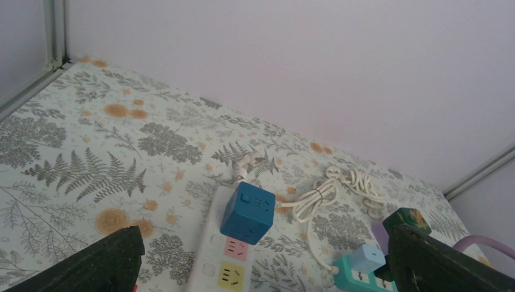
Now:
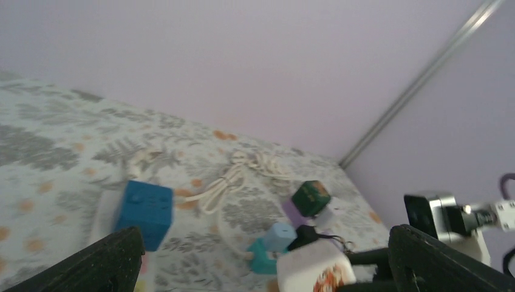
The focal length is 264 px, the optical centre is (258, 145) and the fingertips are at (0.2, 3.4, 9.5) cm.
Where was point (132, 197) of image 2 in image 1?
[242, 196]
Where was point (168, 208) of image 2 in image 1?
[270, 211]
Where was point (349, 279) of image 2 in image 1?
out of view
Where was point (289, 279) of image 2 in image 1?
out of view
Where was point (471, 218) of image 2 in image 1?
out of view
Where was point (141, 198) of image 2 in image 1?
[250, 198]
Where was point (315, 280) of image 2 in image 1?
out of view
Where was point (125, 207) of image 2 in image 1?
[237, 204]
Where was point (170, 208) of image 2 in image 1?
[273, 212]
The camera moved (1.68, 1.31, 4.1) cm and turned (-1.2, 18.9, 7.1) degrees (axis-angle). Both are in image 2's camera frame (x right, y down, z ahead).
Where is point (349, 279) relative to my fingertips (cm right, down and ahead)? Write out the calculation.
Same point in image 1: out of view, so can't triangulate
Depth: about 19.1 cm
Right of the camera: about 6.7 cm
Down from the camera: about 9.8 cm
Offset = (right, down, depth) - fingertips = (6.7, 9.8, 19.1) - (0.2, 3.4, 9.5) = (6.5, 6.4, 9.6) cm
Would the fingertips close on that exact spot? no
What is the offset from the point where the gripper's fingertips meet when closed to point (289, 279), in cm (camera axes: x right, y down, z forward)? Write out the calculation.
Same point in image 1: out of view, so can't triangulate
Depth: about 19.4 cm
Right of the camera = (x - centre x) * depth / focal length = (289 - 258) * 19.4 / 264 = 2.3 cm
Down from the camera = (y - centre y) * depth / focal length = (279 - 145) * 19.4 / 264 = 9.8 cm
Offset = (right, down, depth) - fingertips = (2.3, 9.8, 19.4) - (0.2, 3.4, 9.5) = (2.1, 6.4, 9.9) cm
Would the fingertips close on that exact spot? no
